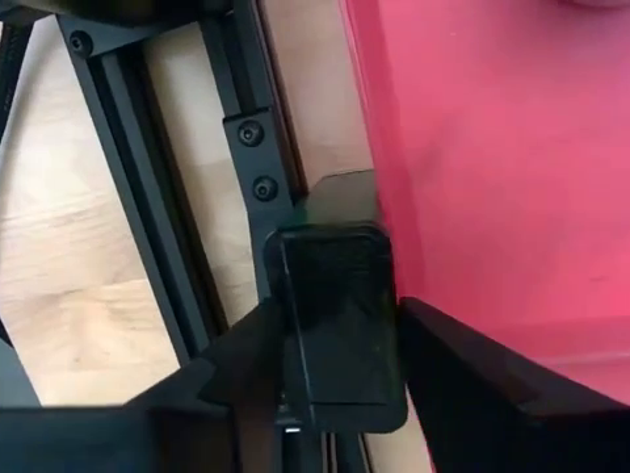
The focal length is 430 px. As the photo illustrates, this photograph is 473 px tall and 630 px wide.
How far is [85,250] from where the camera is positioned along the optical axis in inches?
8.58

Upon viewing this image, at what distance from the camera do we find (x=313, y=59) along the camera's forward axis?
16.8 cm

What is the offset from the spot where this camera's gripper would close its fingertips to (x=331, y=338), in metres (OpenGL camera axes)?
(-0.002, -0.005, 0.004)

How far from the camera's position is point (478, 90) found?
0.16m

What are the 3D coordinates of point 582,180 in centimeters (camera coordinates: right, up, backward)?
(9.9, 2.1, -16.1)

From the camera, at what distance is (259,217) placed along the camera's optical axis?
16.2 centimetres

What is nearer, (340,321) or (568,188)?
(340,321)

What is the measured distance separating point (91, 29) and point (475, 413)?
17.5cm

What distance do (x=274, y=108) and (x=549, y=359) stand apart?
0.15 meters

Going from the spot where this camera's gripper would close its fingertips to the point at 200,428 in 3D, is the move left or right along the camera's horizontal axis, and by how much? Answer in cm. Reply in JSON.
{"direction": "left", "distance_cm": 1.8}

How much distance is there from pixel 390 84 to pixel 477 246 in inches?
2.87

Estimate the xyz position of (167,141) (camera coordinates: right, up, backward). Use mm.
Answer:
(-66, 42, -188)

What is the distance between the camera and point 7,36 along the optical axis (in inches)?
7.20

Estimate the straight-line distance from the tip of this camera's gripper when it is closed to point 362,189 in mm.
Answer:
48

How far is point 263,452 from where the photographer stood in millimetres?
75

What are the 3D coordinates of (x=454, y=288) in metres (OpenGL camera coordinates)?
(0.059, -0.022, -0.183)

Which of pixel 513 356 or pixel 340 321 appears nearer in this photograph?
pixel 513 356

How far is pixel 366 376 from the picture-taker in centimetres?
10.7

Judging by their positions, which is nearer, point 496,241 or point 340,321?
point 340,321

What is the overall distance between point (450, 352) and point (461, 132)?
112 mm

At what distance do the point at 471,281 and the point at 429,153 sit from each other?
5.7cm

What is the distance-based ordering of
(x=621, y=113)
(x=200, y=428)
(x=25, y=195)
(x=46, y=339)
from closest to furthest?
(x=200, y=428) < (x=621, y=113) < (x=25, y=195) < (x=46, y=339)

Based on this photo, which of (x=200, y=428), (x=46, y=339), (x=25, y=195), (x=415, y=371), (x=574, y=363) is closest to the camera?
(x=200, y=428)

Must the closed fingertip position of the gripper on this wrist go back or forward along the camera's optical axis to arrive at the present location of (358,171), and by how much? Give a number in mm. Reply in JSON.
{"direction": "forward", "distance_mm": 68}

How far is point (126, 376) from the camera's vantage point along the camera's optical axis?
23.9 centimetres

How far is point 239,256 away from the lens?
0.20 metres

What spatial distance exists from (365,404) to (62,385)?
22.5 cm
